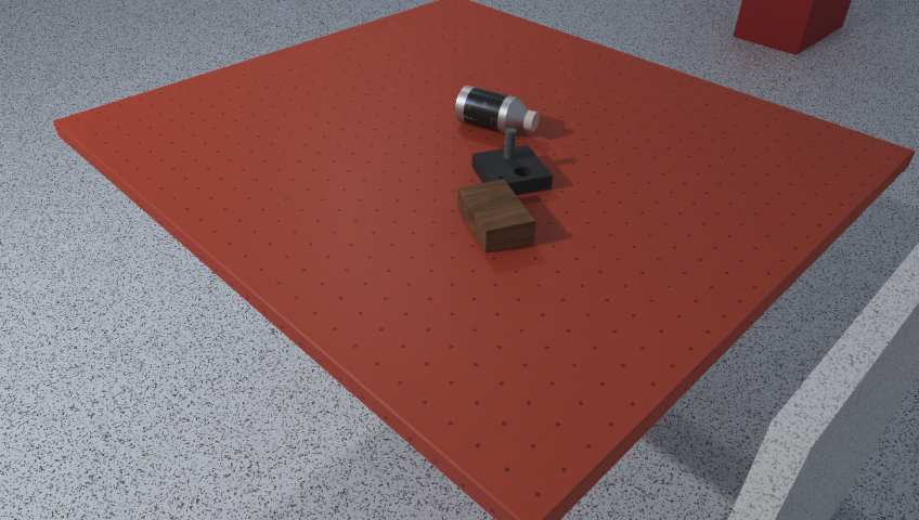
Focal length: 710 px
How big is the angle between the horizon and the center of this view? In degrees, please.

38 degrees

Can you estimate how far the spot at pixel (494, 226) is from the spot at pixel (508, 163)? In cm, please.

17.4 centimetres

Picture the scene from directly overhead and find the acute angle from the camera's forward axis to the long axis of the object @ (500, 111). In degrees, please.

62 degrees

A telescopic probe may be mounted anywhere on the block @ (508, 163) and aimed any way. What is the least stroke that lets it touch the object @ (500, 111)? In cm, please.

4.7 centimetres

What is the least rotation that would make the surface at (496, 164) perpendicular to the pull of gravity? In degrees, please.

0 degrees

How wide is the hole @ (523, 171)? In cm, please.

2.5 centimetres

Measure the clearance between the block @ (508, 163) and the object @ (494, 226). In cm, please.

0.6 centimetres

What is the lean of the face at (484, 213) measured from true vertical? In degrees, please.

90 degrees

